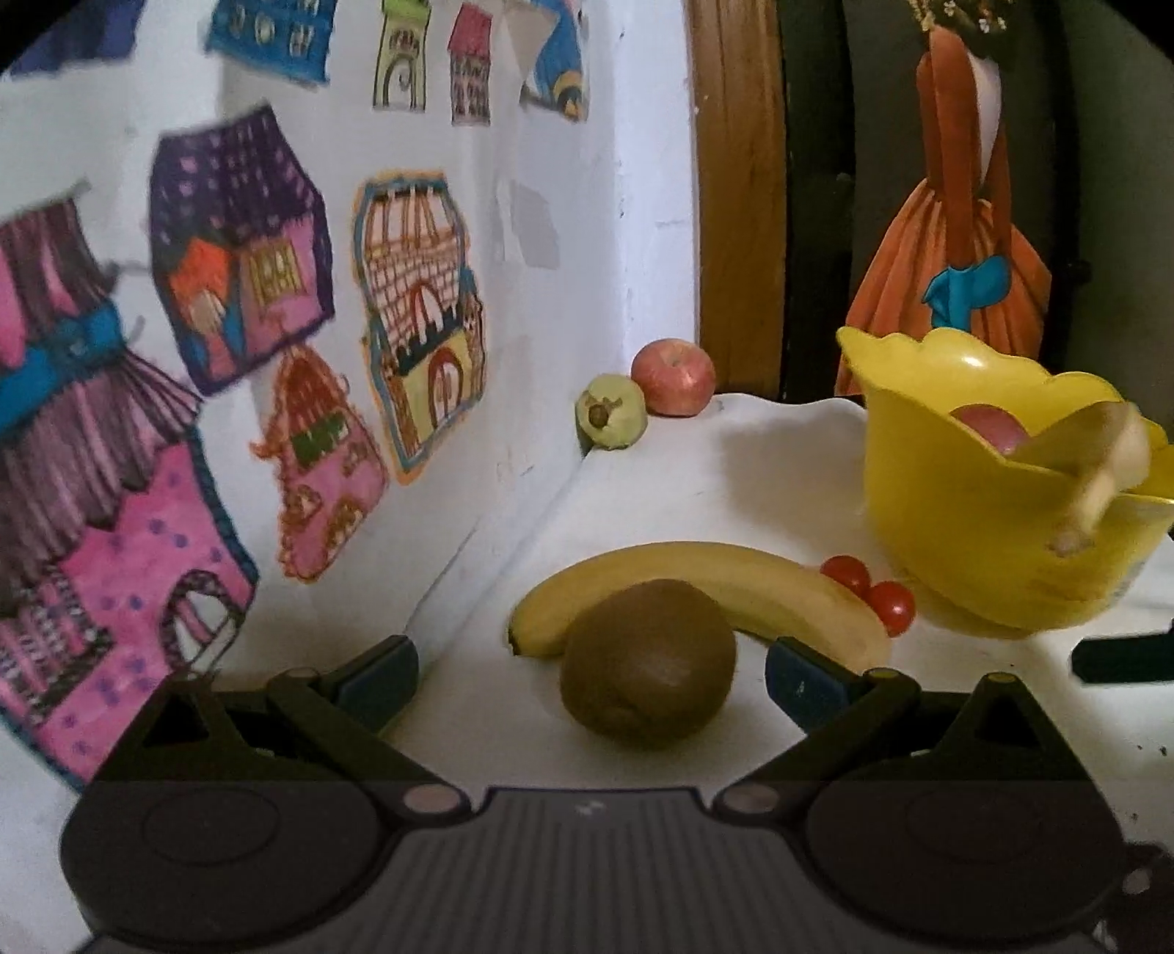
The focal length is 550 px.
Depth comparison between the apple seen at (674,376) and the banana seen at (768,594): which is farther?
1: the apple 2: the banana
1
Tell me the distance from the viewpoint to the small green fruit seen at (609,412).
1: 8.2 cm 2: 36.0 cm 3: 3.9 cm 4: 17.2 cm
2
How far into the scene is the kiwi seen at (650,657), counting from the camera?
1: 3.9 cm 2: 1.9 cm 3: 7.9 cm 4: 16.0 cm
4
How far does the banana seen at (768,594) sit from the kiwi seen at (650,657)?
1: 7.0 cm 2: 4.5 cm
1
The small green fruit seen at (609,412) — how wide is it in reality?
1: 5.0 cm 2: 2.0 cm 3: 3.2 cm 4: 7.8 cm
1
